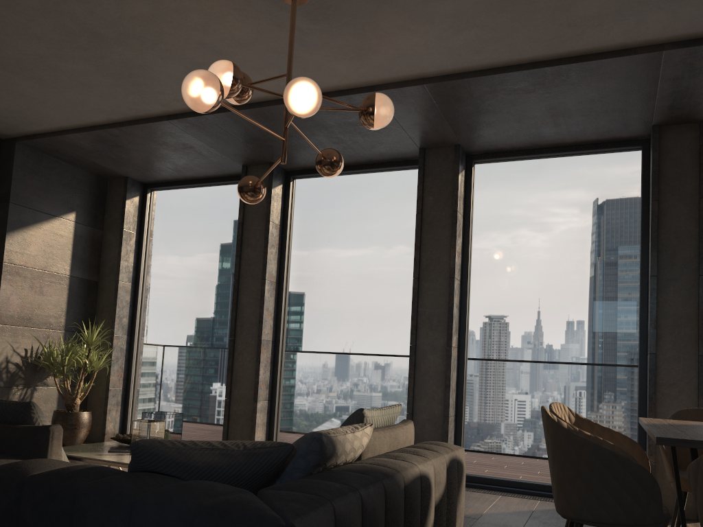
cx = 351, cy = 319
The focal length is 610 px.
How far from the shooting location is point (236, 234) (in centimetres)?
660

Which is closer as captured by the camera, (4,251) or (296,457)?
(296,457)

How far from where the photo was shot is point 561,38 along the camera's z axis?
3.73 m

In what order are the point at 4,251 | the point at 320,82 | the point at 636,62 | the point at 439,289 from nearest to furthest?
the point at 636,62, the point at 320,82, the point at 439,289, the point at 4,251

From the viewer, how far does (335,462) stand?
7.08 feet

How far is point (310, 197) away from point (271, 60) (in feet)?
7.05

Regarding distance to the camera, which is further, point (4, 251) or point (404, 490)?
point (4, 251)

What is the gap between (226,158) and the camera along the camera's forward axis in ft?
20.0

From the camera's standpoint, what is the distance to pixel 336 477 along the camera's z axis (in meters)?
1.96

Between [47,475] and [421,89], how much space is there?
364cm

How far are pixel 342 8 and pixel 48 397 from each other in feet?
16.3

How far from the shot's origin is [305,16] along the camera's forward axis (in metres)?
3.65

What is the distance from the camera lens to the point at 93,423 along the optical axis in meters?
6.77

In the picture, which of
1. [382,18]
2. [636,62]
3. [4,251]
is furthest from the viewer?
[4,251]

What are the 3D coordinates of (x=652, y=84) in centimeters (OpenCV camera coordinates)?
(205, -160, 414)

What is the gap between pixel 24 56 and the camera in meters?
4.34

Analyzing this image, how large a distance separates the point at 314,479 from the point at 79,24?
3517 mm

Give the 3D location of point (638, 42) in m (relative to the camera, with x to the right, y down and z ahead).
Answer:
(1.77, -1.70, 3.74)

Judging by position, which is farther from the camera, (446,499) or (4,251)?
(4,251)

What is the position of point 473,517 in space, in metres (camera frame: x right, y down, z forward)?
(0.83, 1.35, 4.13)

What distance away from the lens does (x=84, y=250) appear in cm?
677

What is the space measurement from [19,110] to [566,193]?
15.9 feet

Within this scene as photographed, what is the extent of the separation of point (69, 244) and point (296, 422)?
3150 mm
